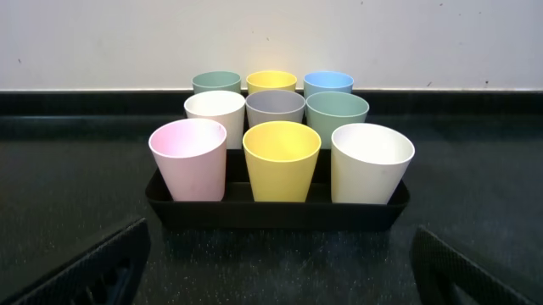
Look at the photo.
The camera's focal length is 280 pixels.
Quick check: is the yellow cup seen at <282, 143> narrow enough for fingers that open to 5 cm? True or false?

False

State whether the sage green cup seen at <328, 102> lies to the right or left of the pale pink cup seen at <187, 142> as seen in the image.

right

Vertical direction only, in the image: which way is the sage green cup seen at <328, 102> from the black tray seen at <236, 212>, up or down?

up

Relative to the black tray seen at <236, 212>, is the yellow cup seen at <282, 143> up or down in the image?

up

Relative position in the image: is the yellow cup seen at <282, 143> right or left of the pale pink cup seen at <187, 142>?

right

As the frame is displayed, does the black tray seen at <236, 212> sit down or up from the pale pink cup seen at <187, 142>?

down

